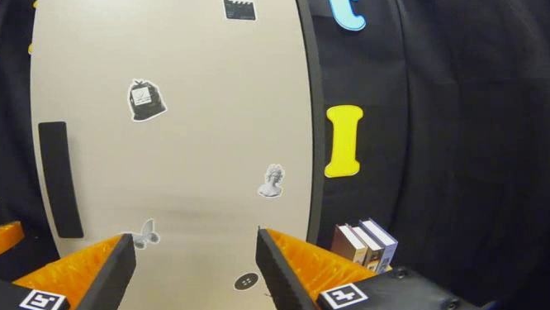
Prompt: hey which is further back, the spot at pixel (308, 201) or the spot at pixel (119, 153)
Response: The spot at pixel (308, 201) lies farther out.

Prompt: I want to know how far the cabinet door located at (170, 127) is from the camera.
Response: 28.7 centimetres.

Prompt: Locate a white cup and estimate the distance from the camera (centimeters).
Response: This photo doesn't show any white cup.

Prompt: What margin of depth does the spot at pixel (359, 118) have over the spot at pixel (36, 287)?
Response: Just about 98.1 centimetres.

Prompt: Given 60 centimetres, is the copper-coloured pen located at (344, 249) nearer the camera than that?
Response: I can't answer that: there isn't a copper-coloured pen in the photo.

